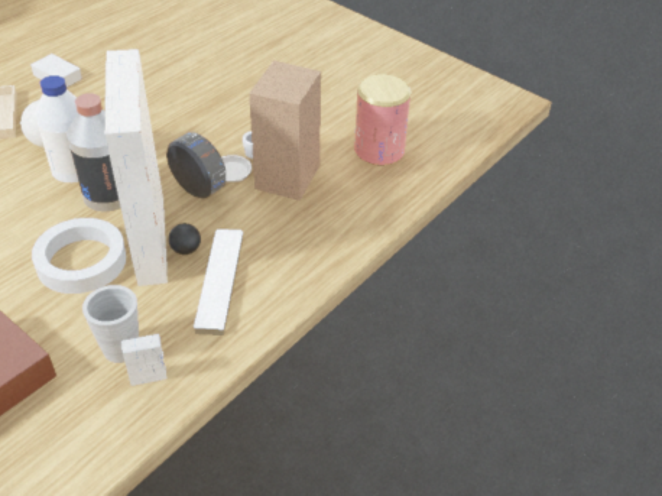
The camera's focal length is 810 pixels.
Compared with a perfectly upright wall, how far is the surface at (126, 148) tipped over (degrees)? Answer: 0°
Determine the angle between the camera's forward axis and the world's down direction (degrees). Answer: 45°
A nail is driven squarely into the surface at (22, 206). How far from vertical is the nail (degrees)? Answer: 0°
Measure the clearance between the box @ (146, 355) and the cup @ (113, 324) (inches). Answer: 0.4 inches
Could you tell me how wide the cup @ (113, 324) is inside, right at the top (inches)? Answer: 1.8 inches
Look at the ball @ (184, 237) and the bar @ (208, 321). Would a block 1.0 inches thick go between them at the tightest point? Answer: No
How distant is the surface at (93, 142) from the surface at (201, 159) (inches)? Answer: 5.2 inches
